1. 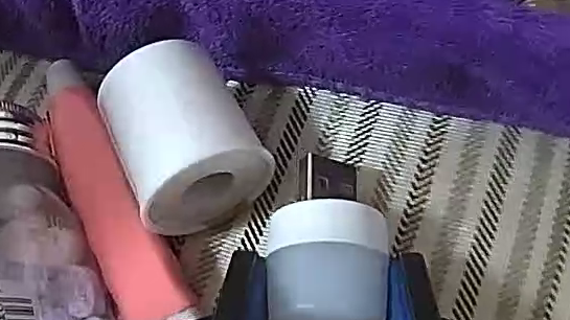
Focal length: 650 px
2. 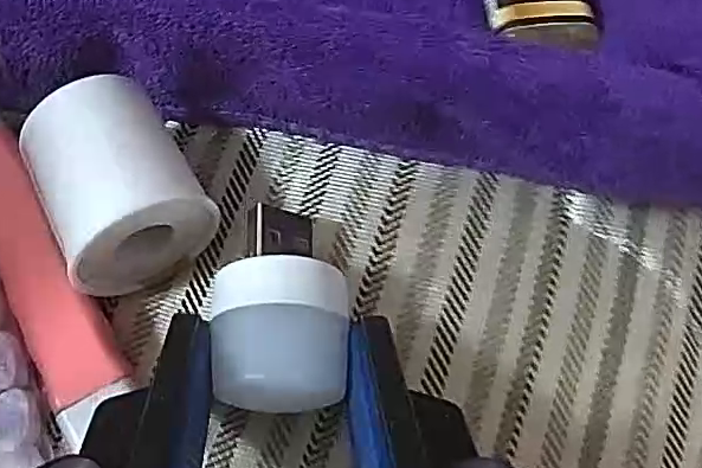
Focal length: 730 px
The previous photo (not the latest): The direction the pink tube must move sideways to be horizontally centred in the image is right.
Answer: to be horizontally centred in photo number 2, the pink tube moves right.
